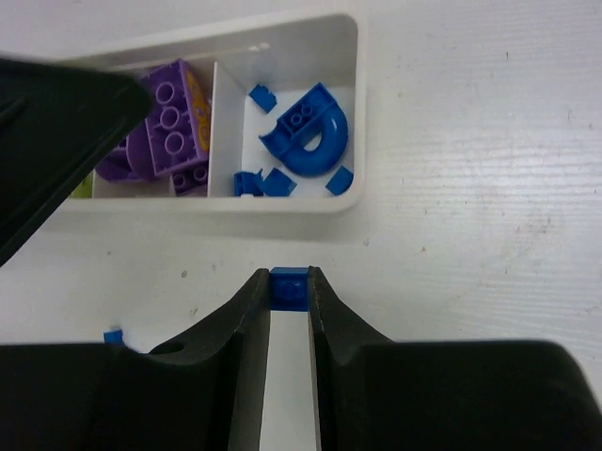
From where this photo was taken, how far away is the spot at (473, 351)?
3.3 cm

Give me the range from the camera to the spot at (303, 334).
23.1 cm

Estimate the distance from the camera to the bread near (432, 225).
I don't see any bread in this image.

